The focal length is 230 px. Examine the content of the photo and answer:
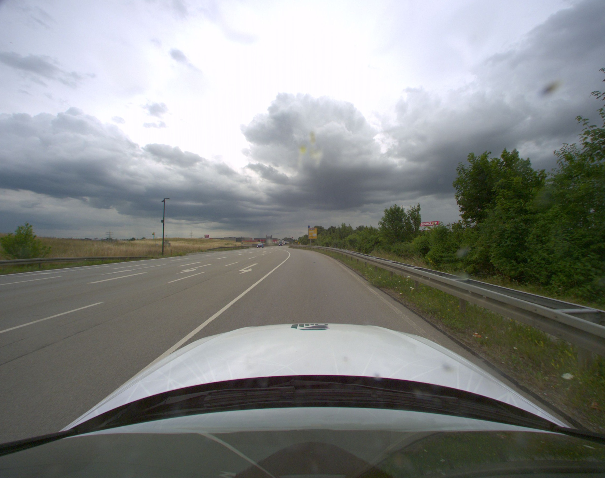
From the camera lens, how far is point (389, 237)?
21106mm

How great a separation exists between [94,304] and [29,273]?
13521 mm

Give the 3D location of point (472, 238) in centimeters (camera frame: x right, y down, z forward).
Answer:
(753, 3, 1027)

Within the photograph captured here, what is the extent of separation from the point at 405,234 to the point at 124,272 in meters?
20.1

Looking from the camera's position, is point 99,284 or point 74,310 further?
point 99,284

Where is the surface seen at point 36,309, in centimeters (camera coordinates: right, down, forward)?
(-640, 169, 537)

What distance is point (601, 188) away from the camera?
19.3 ft

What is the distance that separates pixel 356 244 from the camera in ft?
109

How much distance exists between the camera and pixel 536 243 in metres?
7.14

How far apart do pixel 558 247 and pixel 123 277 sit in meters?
16.3

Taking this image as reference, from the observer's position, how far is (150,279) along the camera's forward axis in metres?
9.99

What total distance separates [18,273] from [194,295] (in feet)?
49.5

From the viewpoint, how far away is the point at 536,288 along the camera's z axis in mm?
6942

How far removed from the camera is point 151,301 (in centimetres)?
601

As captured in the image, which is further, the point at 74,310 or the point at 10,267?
the point at 10,267

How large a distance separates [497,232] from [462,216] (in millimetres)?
3412

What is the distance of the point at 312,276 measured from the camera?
9546 mm

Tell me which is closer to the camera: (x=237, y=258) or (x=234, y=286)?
(x=234, y=286)

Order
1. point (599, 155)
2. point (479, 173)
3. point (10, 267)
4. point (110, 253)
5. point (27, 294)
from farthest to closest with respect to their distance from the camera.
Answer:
point (110, 253) > point (10, 267) > point (479, 173) > point (27, 294) > point (599, 155)

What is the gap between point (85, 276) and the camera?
11.3 metres

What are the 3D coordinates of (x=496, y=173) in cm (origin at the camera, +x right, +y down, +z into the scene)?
(838, -278, 1000)

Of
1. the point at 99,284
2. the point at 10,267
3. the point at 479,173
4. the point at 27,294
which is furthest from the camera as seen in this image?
the point at 10,267

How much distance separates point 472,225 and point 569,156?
13.7ft
